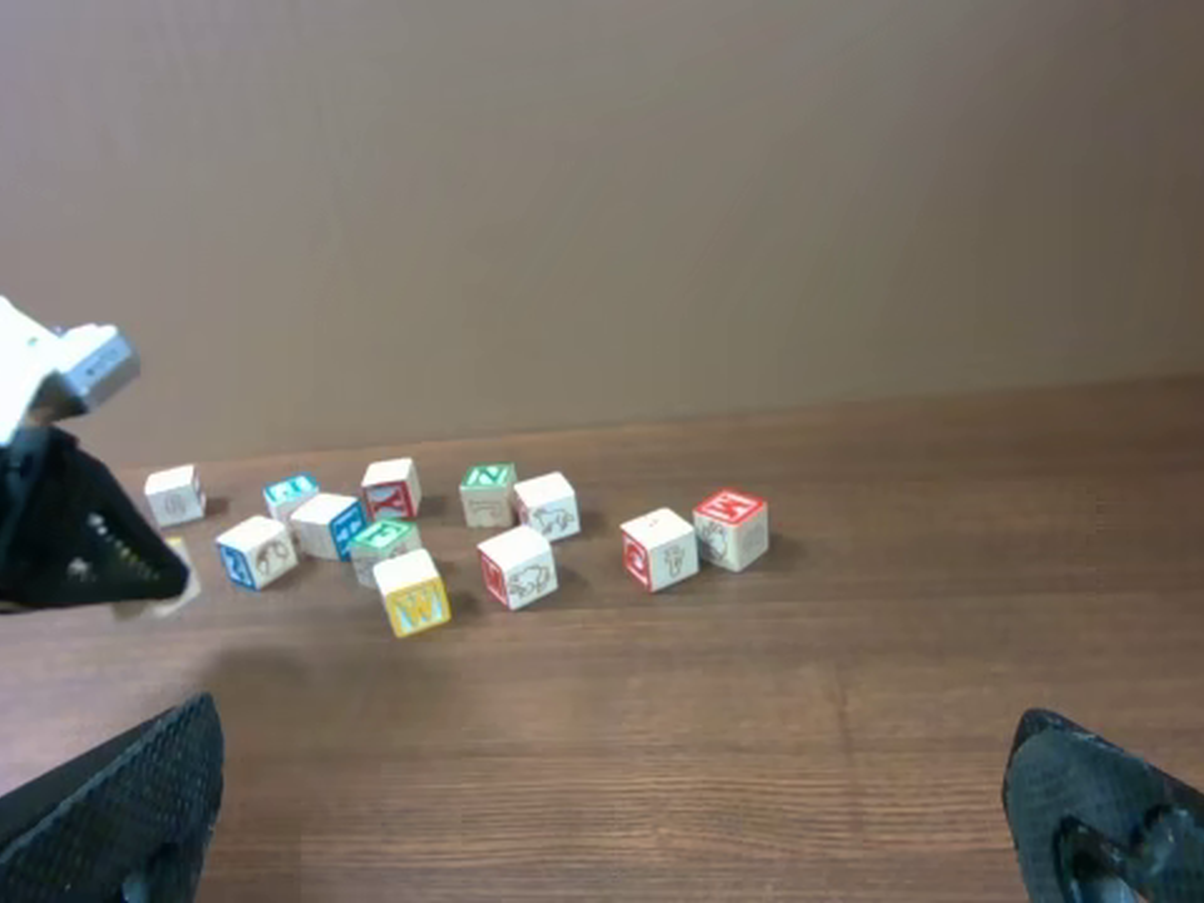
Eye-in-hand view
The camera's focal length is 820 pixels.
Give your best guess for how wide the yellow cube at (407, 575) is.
around 3.0 cm
